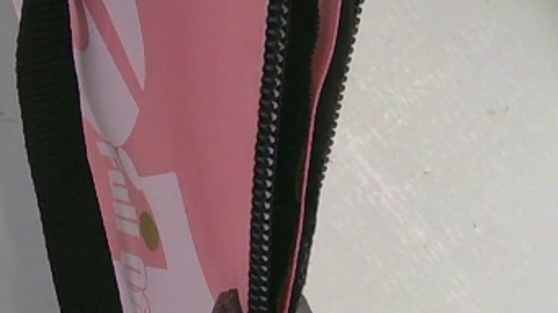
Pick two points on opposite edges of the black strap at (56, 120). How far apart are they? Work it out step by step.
Actual size ~ 2.2 cm
Opposite edges: (23, 126), (81, 117)
Size in the image = sqrt((81 - 23)**2 + (126 - 117)**2) = 59 px
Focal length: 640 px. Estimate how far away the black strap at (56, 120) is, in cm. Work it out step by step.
Depth = focal length * actual size / size in the image = 640 * 2.2 / 59 = 23.9 cm
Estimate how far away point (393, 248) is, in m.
0.275
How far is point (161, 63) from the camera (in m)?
0.172
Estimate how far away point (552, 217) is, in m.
0.287
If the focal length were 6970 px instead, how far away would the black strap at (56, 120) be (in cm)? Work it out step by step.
Depth = focal length * actual size / size in the image = 6970 * 2.2 / 59 = 259.9 cm
